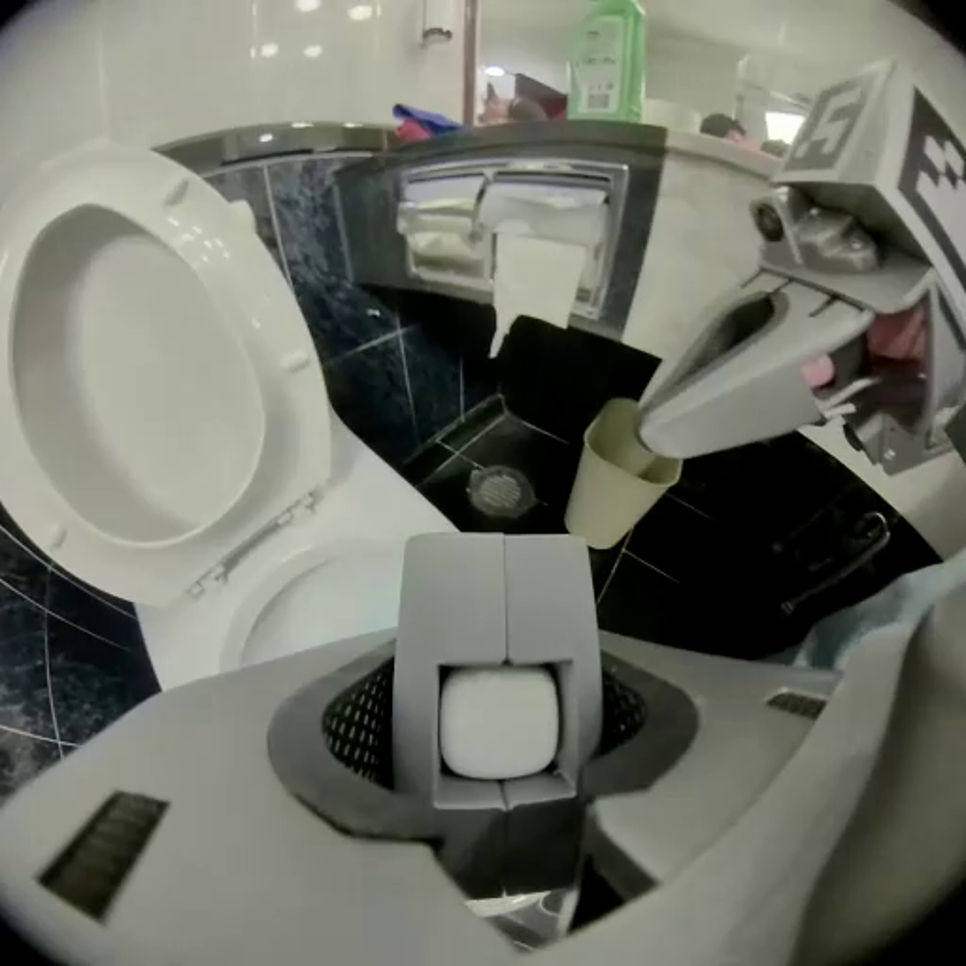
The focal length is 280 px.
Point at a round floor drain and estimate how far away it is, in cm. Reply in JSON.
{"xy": [497, 493], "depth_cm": 87.1}
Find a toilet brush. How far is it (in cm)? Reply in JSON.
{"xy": [502, 723], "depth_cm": 6.5}
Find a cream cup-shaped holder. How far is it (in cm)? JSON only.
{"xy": [614, 482], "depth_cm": 52.9}
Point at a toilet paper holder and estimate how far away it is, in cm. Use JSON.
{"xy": [512, 217], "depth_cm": 24.7}
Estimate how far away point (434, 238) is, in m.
0.305
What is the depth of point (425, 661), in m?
0.068
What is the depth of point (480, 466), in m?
0.943
